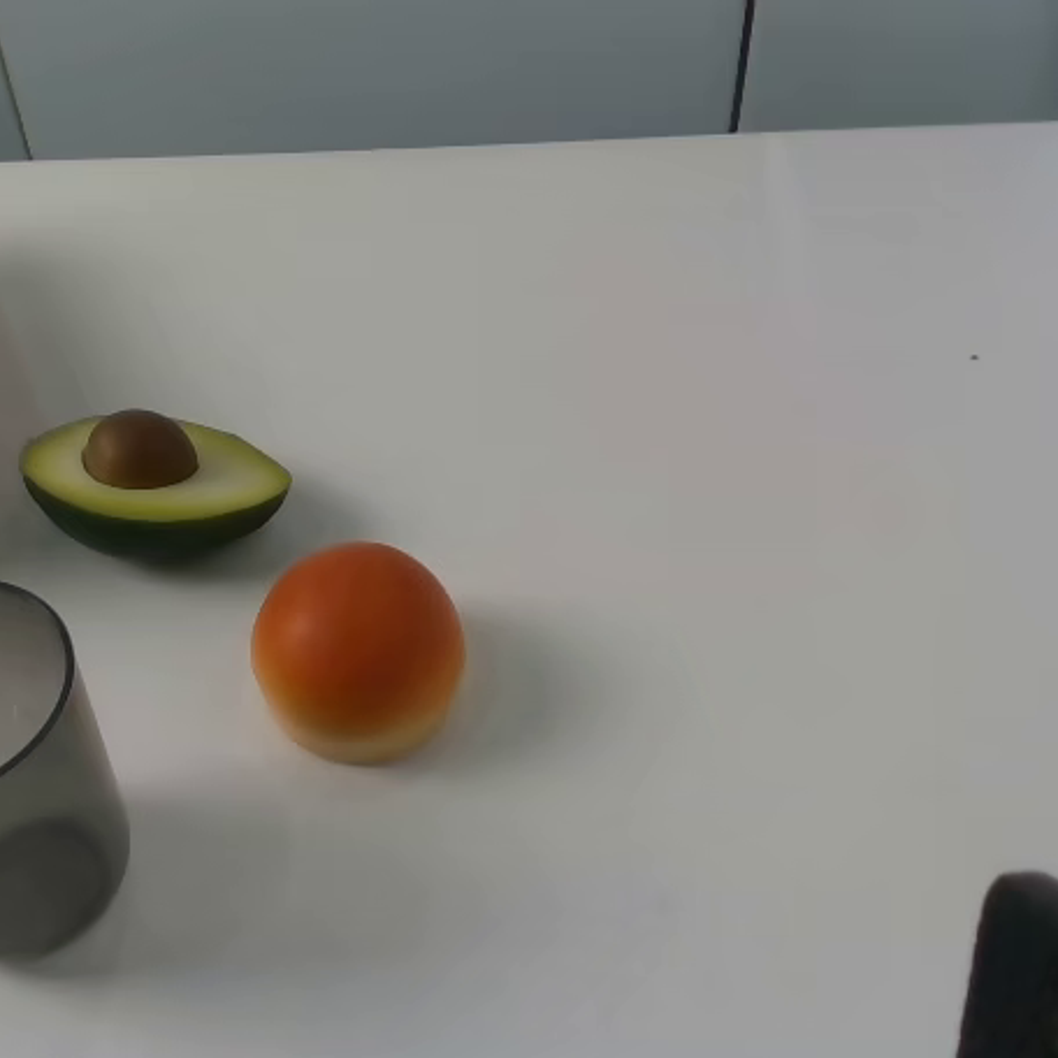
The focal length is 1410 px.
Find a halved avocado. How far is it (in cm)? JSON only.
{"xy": [182, 520], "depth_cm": 47.3}
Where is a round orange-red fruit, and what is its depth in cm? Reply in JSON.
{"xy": [358, 636], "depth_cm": 41.4}
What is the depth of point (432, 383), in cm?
56.2
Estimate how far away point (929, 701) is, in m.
0.447
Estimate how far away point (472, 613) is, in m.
0.481
